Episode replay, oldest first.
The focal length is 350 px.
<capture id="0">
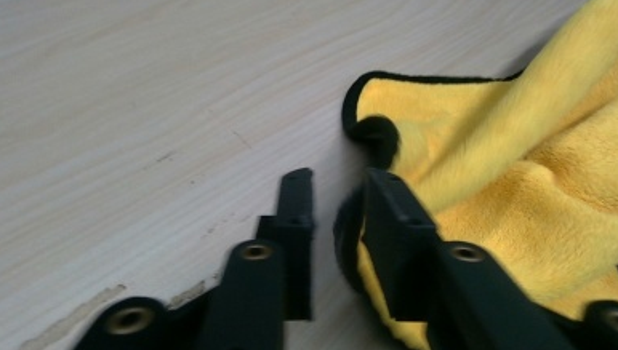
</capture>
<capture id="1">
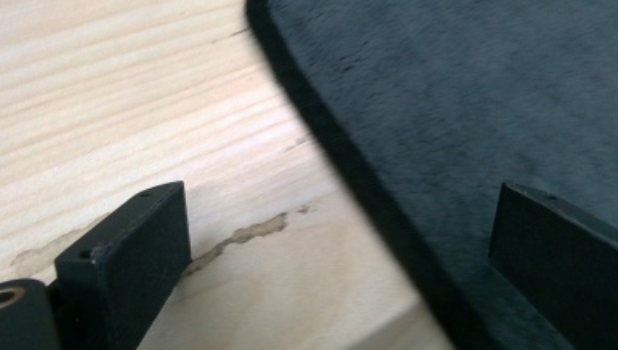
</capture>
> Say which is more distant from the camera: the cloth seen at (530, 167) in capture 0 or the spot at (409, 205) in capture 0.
The cloth seen at (530, 167) in capture 0.
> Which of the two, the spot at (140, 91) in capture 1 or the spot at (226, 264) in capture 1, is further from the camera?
The spot at (140, 91) in capture 1.
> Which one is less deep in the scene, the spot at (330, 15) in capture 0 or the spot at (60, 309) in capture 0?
The spot at (60, 309) in capture 0.
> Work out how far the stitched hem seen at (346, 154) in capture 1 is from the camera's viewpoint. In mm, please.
119 millimetres.
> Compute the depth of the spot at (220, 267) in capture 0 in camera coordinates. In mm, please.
173 millimetres.
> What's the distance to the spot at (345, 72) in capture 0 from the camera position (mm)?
270 millimetres.
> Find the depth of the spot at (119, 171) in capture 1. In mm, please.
113 millimetres.
